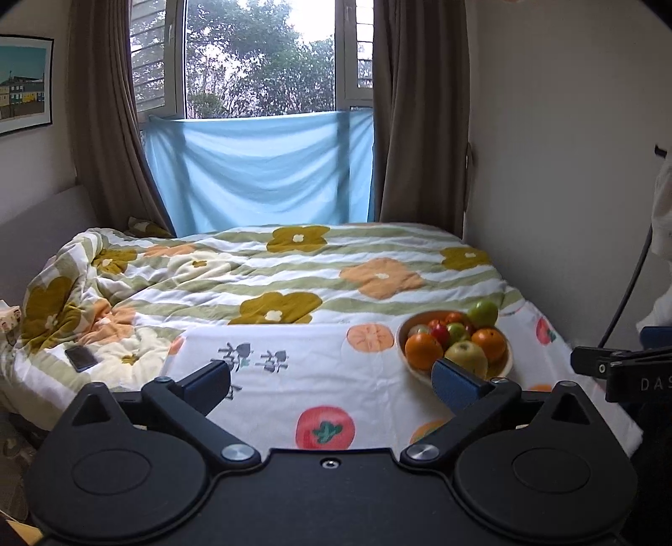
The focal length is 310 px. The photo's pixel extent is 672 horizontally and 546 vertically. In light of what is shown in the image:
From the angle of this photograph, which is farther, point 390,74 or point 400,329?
point 390,74

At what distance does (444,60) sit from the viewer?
1.206 m

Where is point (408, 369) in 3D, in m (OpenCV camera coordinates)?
(0.121, 0.124, 0.471)

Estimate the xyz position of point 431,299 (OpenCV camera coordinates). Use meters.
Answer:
(0.326, 0.026, 0.979)

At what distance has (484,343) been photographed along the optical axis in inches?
17.53

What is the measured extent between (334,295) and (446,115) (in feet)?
3.806

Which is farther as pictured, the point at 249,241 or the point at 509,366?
the point at 249,241

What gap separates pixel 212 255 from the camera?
4.083 feet

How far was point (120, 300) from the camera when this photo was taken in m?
0.987

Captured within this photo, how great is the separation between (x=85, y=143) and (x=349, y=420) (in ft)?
6.314

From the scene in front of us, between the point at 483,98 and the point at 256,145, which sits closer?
the point at 483,98

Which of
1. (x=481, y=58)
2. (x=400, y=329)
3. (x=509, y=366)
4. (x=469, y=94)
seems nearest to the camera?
(x=509, y=366)

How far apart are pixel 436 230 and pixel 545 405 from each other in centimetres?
155.4

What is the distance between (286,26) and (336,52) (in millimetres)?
327

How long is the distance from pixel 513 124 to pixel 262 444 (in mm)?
1427

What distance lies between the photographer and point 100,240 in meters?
1.089

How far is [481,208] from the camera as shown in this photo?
55.93 inches

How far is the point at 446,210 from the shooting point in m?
1.642

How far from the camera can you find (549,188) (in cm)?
91.4

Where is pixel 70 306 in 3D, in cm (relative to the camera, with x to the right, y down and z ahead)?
(-88.3, 5.3, 78.6)

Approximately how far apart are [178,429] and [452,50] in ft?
6.020

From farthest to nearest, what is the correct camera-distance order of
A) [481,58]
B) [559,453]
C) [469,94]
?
[469,94], [481,58], [559,453]

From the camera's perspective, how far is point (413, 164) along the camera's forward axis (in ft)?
4.936
